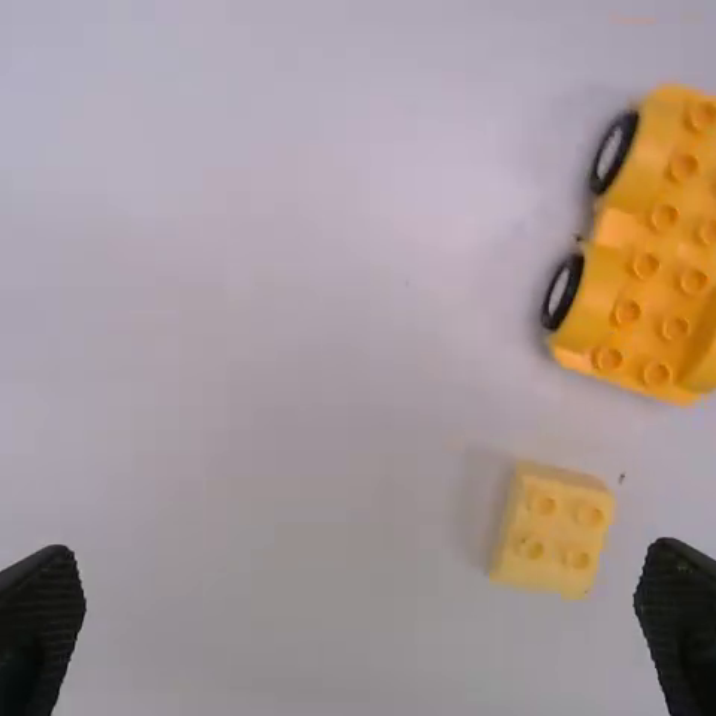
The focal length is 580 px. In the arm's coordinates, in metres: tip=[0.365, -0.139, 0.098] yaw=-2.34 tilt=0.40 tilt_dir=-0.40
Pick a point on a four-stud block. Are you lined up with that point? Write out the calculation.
Four-stud block: pixel (554, 530)
Where the gripper would land: (413, 425)
Offset right in the picture ≈ 0.050 m
Offset up in the picture ≈ -0.033 m
Picture right, in the arm's axes = (cos(yaw), sin(yaw)) = (cos(-2.34), sin(-2.34)) = (-0.696, -0.718)
Picture up, in the arm's axes = (-sin(yaw), cos(yaw)) = (0.718, -0.696)
Move = offset right · picture right + offset up · picture up = 0.050 · (-0.696, -0.718) + (-0.033) · (0.718, -0.696) = (-0.058, -0.013) m
New position = tip + move = (0.365, -0.139) + (-0.058, -0.013) = (0.307, -0.152) m
Distance to move = √((-0.058)² + (-0.013)²) = 0.059 m
Lined up (within 0.02 m)? 0.059 ≥ 0.02, so no
